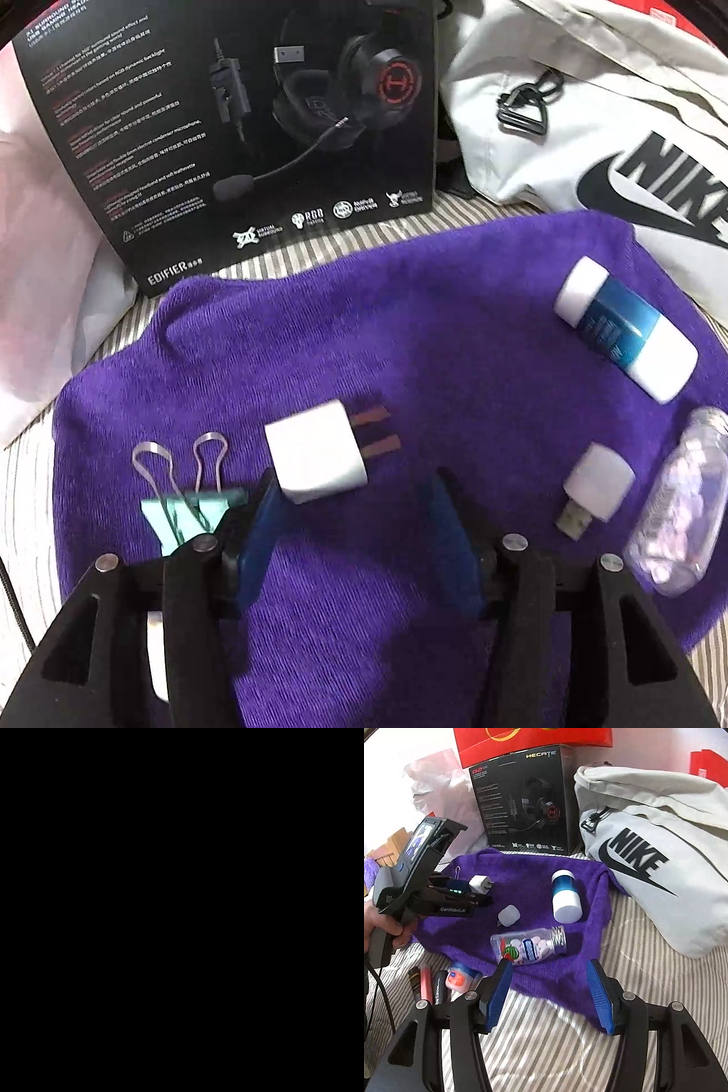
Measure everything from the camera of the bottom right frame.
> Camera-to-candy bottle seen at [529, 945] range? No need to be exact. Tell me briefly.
It's 17 cm away.
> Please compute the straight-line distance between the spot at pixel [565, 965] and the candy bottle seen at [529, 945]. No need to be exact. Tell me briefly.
My estimate is 5 cm.
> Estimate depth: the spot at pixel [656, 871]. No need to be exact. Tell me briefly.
Approximately 16 cm.
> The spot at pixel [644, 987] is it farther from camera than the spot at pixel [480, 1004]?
Yes.
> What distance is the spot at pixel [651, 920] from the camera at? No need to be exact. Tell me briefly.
Roughly 21 cm.
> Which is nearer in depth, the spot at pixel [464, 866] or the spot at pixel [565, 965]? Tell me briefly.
The spot at pixel [565, 965], I think.
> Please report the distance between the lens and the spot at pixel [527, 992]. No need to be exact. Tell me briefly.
Roughly 16 cm from the viewpoint.
